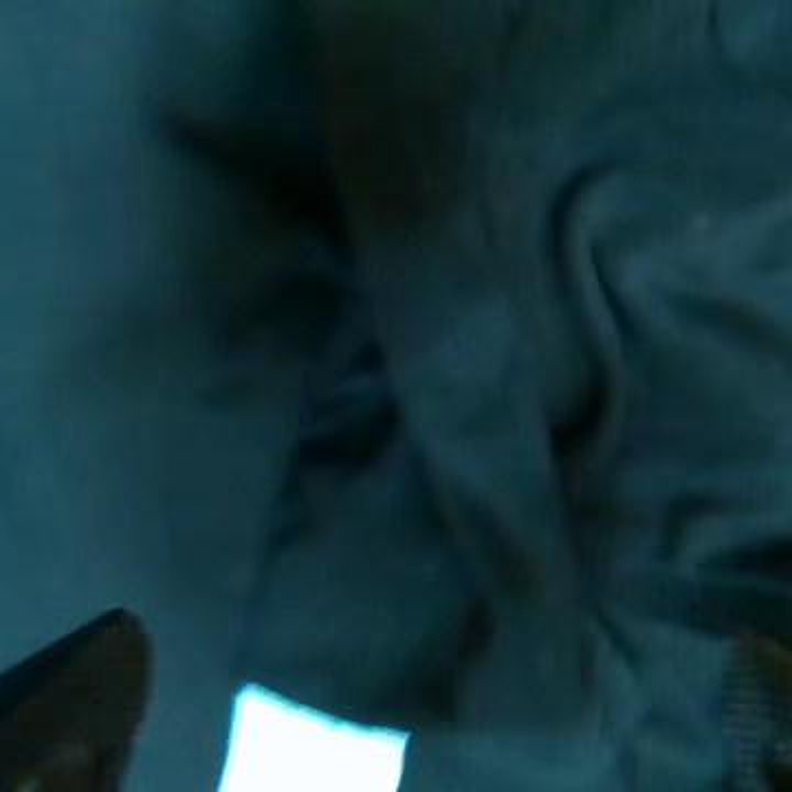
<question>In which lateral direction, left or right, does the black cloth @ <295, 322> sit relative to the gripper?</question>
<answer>Relative to the gripper, the black cloth @ <295, 322> is on the left.</answer>
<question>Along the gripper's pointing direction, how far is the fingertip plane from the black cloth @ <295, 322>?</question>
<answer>The approach-axis offset between the TCP and the black cloth @ <295, 322> is 93 mm.</answer>
